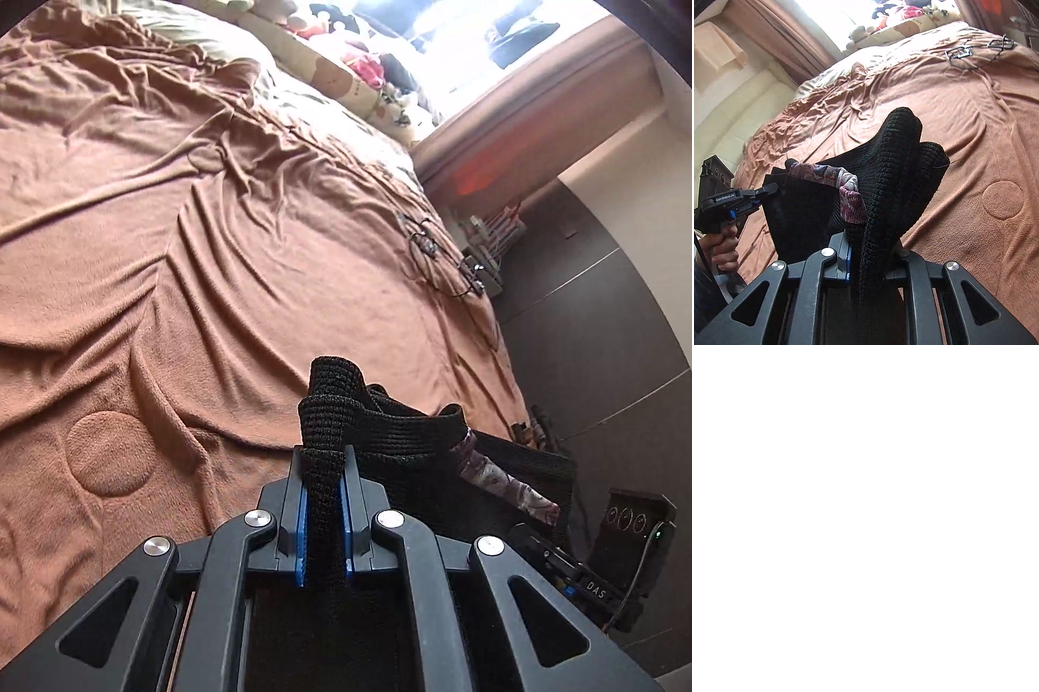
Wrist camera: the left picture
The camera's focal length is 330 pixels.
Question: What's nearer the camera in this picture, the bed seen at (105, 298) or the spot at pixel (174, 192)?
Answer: the bed seen at (105, 298)

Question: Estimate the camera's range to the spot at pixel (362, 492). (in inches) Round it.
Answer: 4 in

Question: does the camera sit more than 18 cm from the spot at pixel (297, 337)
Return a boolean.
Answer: true

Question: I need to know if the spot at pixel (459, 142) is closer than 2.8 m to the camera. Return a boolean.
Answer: true

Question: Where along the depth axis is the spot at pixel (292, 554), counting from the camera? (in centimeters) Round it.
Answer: 7 cm

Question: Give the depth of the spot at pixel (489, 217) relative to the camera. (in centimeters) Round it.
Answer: 168 cm

